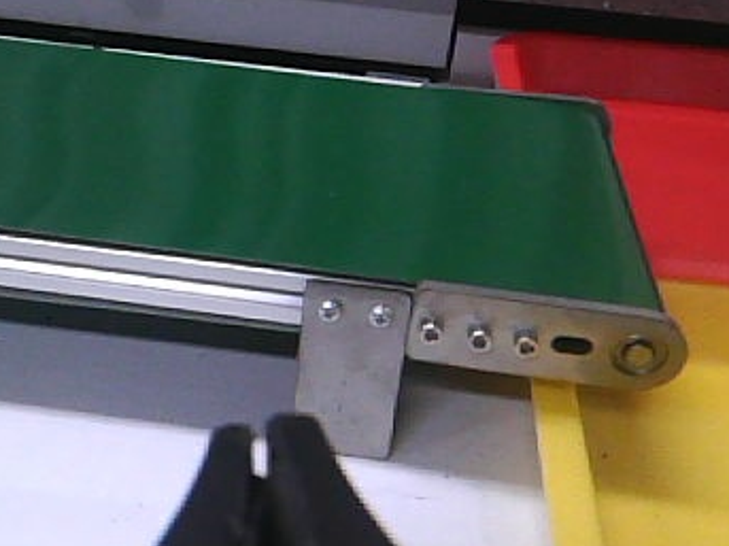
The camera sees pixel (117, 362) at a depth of 382 millimeters.
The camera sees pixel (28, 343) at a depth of 385 millimeters.
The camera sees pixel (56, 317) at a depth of 399 millimeters.
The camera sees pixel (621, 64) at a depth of 602 millimeters.
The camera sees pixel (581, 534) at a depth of 302 millimeters.
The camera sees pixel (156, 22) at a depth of 627 millimeters.
